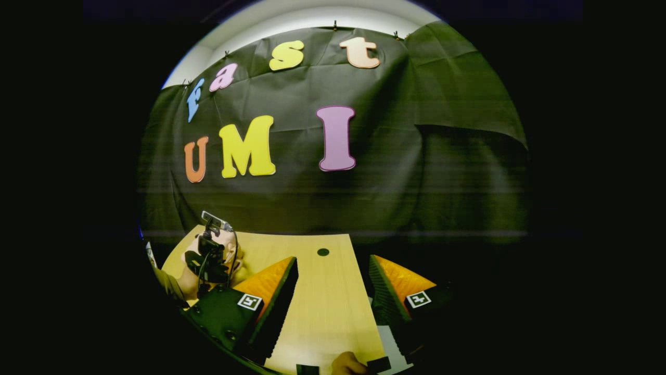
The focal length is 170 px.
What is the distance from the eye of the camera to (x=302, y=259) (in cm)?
70.8

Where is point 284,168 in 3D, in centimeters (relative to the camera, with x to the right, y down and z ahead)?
(-20.9, -18.6, 76.7)

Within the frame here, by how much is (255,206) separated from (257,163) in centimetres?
25.3

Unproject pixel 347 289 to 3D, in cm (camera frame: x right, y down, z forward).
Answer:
(6.3, 34.6, 53.6)

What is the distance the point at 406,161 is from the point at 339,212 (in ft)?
1.468

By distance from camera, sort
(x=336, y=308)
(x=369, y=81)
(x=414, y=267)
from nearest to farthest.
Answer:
1. (x=336, y=308)
2. (x=369, y=81)
3. (x=414, y=267)

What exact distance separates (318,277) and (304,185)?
470 millimetres

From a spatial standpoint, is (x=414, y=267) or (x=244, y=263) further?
(x=414, y=267)

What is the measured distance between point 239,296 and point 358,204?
0.791m

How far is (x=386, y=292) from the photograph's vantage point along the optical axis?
96 mm

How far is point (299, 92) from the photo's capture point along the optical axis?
25.41 inches

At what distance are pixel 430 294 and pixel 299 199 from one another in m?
0.778

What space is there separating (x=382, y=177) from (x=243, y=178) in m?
0.694

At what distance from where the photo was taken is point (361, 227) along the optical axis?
0.884 m

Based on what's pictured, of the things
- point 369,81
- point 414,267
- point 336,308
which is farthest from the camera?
point 414,267

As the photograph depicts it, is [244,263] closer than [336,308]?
No

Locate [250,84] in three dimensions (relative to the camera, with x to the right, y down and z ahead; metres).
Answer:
(-0.420, -0.709, 0.617)

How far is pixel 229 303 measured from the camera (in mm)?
67

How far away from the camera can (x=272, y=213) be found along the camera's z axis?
848 millimetres

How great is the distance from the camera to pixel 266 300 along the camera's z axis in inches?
3.25

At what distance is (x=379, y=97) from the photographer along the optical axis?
663 millimetres

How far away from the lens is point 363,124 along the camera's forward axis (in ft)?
2.318
